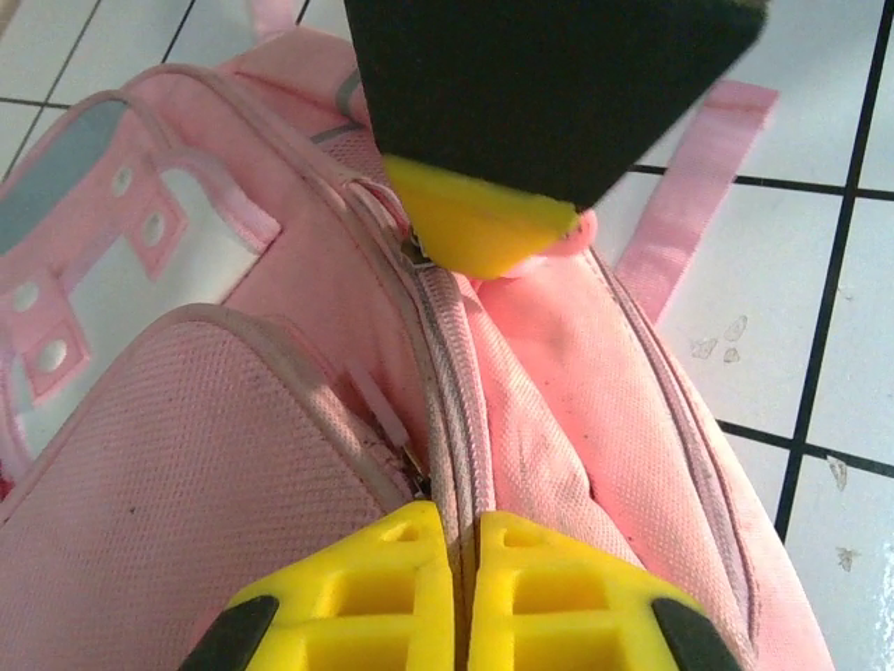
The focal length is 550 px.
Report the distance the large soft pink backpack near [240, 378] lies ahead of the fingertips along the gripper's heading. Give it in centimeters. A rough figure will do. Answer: Approx. 5 centimeters.
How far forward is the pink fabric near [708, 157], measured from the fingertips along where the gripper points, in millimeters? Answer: The pink fabric near [708, 157] is 170 millimeters ahead.
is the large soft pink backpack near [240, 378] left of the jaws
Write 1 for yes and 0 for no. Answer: 1
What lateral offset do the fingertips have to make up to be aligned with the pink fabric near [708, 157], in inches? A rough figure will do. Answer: Approximately 4 inches to the right.
